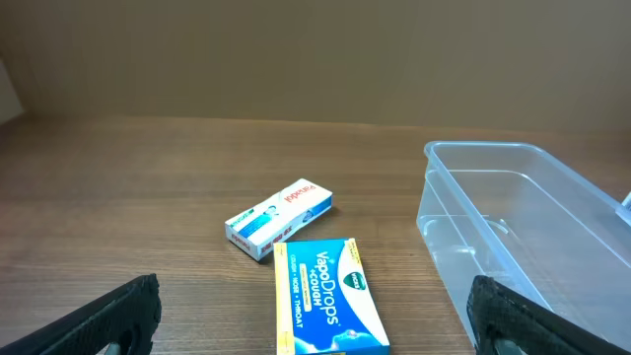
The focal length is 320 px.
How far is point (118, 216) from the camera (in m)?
0.369
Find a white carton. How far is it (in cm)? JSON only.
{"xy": [261, 227], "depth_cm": 32.3}
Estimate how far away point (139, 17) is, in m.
0.517
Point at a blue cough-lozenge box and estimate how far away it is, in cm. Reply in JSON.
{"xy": [327, 317], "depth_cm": 24.1}
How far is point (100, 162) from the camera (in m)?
0.466
